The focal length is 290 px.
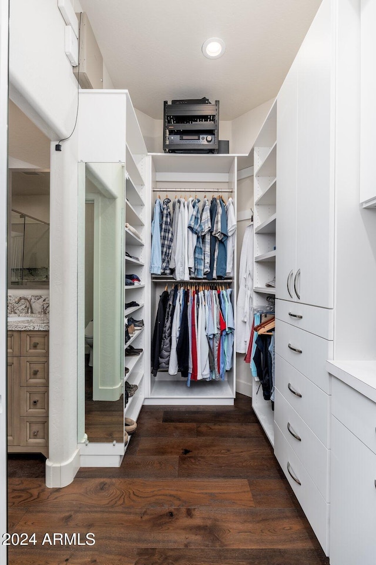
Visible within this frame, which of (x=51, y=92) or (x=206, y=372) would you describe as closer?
(x=51, y=92)

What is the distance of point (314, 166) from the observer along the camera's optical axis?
4.33 ft

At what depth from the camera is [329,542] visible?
1137 millimetres

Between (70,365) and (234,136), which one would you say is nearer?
(70,365)

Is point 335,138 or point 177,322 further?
point 177,322

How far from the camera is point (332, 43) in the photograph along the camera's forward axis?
1172 millimetres

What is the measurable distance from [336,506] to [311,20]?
271 cm

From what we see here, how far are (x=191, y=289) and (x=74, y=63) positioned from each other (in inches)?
75.1

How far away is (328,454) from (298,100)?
1.65 metres

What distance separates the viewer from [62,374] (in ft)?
5.47

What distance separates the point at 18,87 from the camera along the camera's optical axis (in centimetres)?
120

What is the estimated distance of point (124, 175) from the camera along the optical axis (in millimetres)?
1828

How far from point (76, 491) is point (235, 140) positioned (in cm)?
320

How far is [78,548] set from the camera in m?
1.25

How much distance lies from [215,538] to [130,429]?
2.92 ft

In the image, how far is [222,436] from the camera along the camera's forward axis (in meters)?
2.18

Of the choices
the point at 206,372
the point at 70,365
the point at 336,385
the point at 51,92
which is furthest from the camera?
the point at 206,372

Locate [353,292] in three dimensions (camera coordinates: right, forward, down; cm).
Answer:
(66, 117, 4)

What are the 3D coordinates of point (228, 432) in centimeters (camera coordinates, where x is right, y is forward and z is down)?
(31, 224, 114)

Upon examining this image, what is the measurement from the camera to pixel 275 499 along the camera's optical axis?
5.04 ft

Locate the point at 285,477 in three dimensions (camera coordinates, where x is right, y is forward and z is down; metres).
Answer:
(0.56, 1.68, 1.11)

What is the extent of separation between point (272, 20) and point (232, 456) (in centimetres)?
286

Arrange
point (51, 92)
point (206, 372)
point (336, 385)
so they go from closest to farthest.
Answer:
point (336, 385) < point (51, 92) < point (206, 372)
